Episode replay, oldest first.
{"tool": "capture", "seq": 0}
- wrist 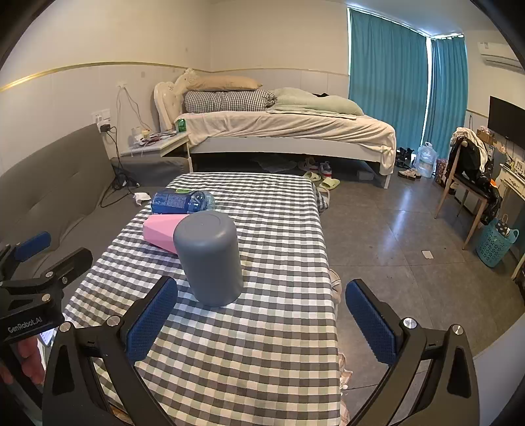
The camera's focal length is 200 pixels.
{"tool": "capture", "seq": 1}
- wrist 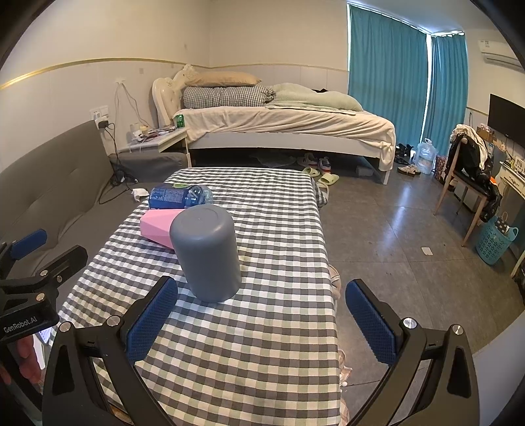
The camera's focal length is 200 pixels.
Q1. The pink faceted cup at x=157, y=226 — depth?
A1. approximately 27.5 cm

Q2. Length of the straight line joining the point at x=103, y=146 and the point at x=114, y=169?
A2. approximately 17.3 cm

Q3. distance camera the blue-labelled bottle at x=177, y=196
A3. approximately 32.0 cm

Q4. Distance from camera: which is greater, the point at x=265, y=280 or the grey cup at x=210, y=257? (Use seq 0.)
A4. the point at x=265, y=280

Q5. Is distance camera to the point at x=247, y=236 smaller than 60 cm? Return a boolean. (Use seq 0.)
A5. true

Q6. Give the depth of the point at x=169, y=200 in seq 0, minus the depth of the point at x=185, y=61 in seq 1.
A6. -141.4 cm

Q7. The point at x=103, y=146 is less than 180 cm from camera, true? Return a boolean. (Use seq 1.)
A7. true

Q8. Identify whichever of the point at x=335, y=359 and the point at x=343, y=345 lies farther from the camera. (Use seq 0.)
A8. the point at x=343, y=345

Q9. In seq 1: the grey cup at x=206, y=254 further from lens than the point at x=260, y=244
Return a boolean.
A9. false

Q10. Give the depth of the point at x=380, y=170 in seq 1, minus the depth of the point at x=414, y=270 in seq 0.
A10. 70.7 cm

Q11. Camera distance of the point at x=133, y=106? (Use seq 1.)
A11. approximately 119.1 cm

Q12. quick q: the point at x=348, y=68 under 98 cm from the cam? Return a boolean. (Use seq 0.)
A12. false

